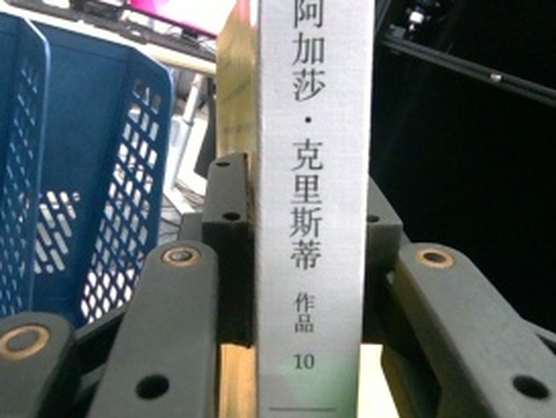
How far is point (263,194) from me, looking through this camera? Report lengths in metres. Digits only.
0.070
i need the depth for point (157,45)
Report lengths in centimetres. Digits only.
162.6
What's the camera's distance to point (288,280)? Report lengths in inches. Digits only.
2.9
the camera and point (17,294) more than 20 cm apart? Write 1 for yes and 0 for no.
1
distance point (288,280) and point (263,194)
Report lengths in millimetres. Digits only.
15
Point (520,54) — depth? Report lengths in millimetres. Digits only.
1293
